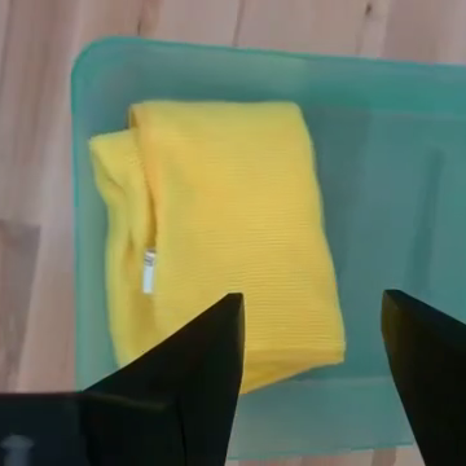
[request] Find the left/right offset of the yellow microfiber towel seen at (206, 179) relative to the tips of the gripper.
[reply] Maybe 41 mm to the left.
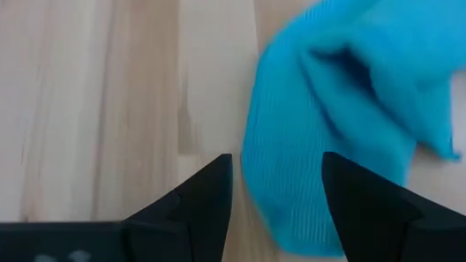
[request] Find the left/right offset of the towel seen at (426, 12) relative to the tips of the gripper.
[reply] Maybe 81 mm to the right.
